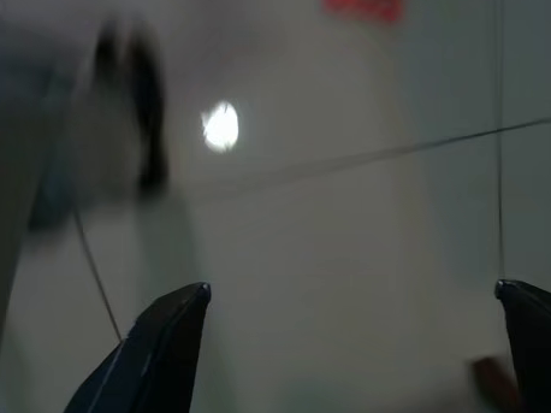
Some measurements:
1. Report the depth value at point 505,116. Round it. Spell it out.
seventy centimetres
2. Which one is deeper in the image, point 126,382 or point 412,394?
point 412,394
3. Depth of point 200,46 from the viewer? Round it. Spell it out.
sixty centimetres
